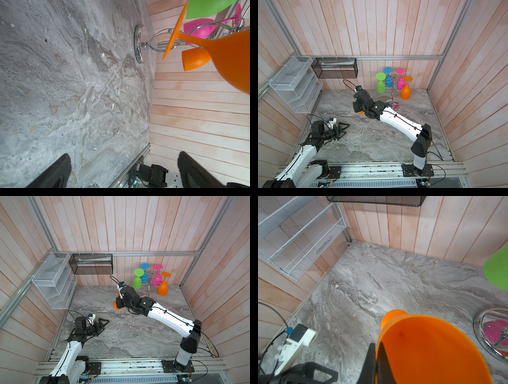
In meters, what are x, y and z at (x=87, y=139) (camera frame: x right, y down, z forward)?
(-0.080, 0.091, 0.229)

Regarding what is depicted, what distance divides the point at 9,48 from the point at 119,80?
0.803 ft

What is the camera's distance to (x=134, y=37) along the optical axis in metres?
0.421

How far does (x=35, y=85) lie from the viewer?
0.462 ft

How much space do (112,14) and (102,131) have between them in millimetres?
280

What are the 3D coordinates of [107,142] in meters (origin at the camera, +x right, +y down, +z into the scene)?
(-0.048, 0.125, 0.299)

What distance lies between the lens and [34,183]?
0.063m

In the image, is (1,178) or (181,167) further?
(1,178)

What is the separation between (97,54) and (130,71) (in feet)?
0.619

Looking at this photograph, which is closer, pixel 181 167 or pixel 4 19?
pixel 181 167

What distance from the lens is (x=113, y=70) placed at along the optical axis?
12.04 inches

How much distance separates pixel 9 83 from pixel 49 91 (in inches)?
1.67

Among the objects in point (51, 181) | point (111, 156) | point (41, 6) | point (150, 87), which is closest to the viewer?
point (51, 181)

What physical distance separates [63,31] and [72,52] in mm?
29

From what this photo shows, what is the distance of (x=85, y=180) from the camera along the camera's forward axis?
0.231 m

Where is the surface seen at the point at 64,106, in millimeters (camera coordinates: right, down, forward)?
(-100, 19, 178)

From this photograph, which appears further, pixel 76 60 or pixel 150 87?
pixel 150 87

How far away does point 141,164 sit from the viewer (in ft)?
1.768

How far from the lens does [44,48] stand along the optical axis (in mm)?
148

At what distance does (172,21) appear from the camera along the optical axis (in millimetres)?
681

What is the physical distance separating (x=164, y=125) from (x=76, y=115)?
76.1 centimetres

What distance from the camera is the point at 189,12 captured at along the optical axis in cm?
31.0

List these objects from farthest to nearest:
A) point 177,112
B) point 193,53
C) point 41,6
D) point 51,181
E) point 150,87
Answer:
point 177,112, point 150,87, point 193,53, point 41,6, point 51,181
